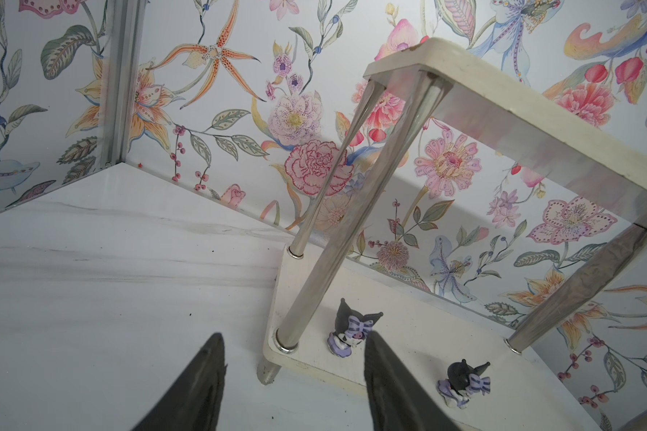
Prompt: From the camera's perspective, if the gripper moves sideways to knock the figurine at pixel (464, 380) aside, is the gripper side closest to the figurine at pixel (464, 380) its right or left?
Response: right

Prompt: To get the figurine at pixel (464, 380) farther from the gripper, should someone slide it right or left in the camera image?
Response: right

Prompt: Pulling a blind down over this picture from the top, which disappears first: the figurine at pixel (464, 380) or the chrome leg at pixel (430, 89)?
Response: the chrome leg

